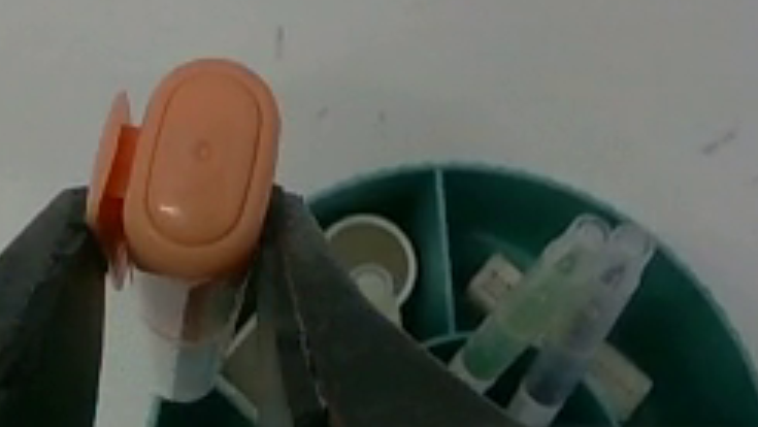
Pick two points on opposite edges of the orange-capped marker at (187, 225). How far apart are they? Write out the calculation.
Actual size: about 1.8 cm
Opposite edges: (88, 201), (256, 243)
Apparent size = sqrt((256 - 88)^2 + (243 - 201)^2) = 173 px
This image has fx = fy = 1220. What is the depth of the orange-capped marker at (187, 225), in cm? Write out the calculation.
Depth = focal length * actual size / apparent size = 1220 * 1.8 / 173 = 12.7 cm
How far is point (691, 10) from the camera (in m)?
0.41
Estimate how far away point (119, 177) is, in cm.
12.6
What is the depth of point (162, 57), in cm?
40.6
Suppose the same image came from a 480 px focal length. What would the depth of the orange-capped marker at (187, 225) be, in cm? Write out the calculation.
Depth = focal length * actual size / apparent size = 480 * 1.8 / 173 = 5.0 cm
